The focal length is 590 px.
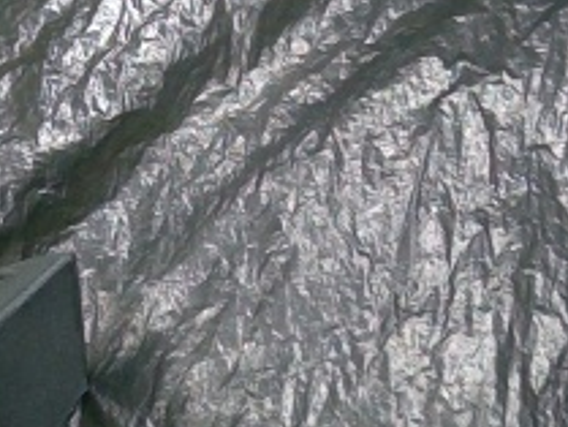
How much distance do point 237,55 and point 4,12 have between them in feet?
0.192

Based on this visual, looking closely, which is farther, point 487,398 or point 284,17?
point 284,17

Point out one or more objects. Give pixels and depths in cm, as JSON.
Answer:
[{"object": "bag", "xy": [343, 178], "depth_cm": 12.6}]

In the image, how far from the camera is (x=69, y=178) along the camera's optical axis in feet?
0.422

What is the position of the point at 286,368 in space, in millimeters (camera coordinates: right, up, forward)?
(1, -29, 109)

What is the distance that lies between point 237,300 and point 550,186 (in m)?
0.071

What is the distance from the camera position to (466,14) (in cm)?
14.7

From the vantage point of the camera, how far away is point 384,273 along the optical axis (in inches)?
4.63

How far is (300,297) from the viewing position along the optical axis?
0.115 meters

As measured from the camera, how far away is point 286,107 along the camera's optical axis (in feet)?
0.442

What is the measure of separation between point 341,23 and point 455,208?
0.180ft

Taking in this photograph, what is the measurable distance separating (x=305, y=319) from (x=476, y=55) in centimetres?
7.7

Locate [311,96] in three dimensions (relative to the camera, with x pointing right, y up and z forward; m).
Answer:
(0.006, 0.027, 0.136)

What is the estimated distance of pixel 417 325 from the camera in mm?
113

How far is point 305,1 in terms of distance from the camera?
0.148 meters

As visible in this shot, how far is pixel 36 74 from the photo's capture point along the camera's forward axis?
13.9cm
